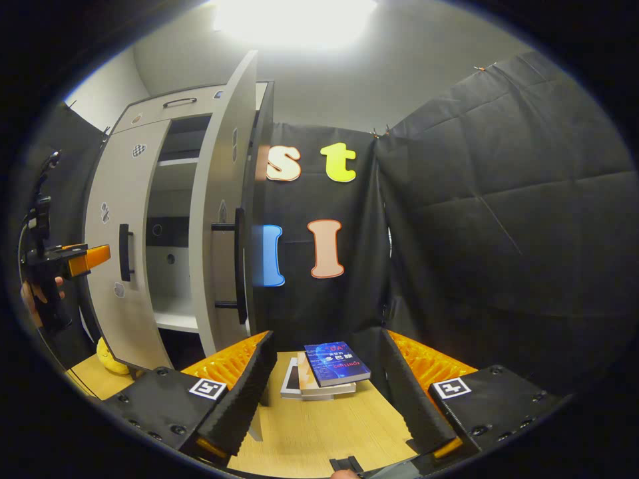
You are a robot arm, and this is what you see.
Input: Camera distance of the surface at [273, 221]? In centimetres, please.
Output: 92.7cm
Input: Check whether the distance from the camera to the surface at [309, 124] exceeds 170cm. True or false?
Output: false
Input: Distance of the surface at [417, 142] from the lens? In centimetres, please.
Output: 80.2cm
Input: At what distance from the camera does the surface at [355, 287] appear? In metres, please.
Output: 0.954m
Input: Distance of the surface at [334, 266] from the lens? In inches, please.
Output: 37.5in
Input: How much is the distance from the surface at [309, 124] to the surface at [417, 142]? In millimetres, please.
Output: 573mm
